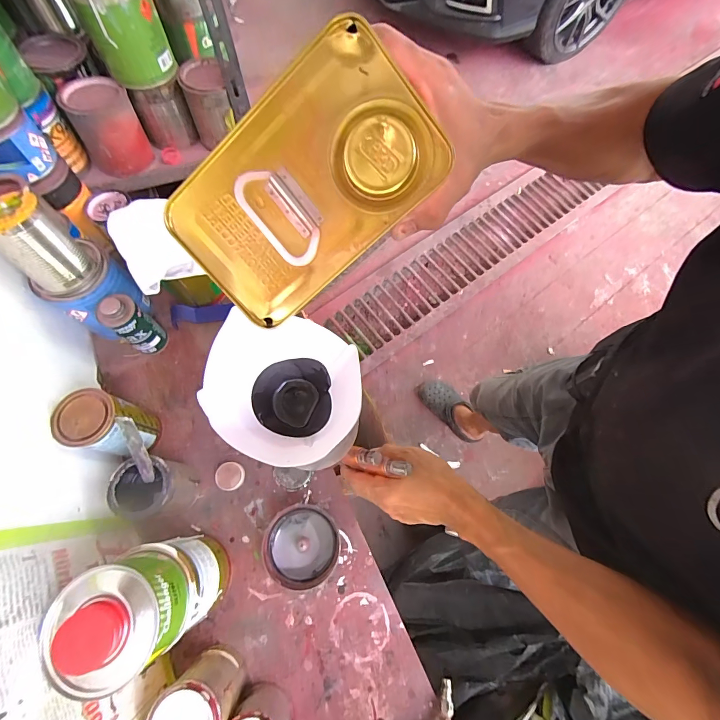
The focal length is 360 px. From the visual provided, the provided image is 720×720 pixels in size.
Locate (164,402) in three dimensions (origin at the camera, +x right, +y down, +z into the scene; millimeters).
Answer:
(-319, 69, 583)

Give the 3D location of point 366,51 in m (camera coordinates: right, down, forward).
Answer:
(0.004, -0.171, 0.198)

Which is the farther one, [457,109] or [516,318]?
[516,318]

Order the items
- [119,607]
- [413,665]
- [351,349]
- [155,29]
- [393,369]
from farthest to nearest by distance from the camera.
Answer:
[393,369] > [155,29] > [413,665] > [119,607] > [351,349]

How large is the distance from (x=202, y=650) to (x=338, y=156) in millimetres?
596

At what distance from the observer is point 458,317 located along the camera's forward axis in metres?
1.419

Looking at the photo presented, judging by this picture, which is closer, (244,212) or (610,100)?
(244,212)

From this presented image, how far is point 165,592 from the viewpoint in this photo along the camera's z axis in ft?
1.114

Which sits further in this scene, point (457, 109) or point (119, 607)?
point (119, 607)

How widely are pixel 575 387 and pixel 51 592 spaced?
628 millimetres

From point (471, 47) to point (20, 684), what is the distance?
2582mm

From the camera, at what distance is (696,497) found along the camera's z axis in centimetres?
22.7

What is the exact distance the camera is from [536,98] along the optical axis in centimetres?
201.6

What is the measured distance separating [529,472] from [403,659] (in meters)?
0.912

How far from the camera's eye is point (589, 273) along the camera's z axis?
1.585 metres

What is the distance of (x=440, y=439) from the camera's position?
1.265m

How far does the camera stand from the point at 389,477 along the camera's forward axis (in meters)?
0.399

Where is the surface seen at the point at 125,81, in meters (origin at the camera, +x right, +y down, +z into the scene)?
(-0.386, -0.459, 0.588)

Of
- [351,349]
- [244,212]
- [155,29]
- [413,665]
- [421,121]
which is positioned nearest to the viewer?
[421,121]

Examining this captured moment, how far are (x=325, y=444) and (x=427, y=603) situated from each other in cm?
78.2

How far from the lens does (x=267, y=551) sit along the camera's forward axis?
490mm

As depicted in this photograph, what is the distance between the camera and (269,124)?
210mm
